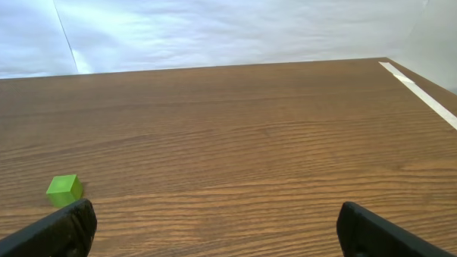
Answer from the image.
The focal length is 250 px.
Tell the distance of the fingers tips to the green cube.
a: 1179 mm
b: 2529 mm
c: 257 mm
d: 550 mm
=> c
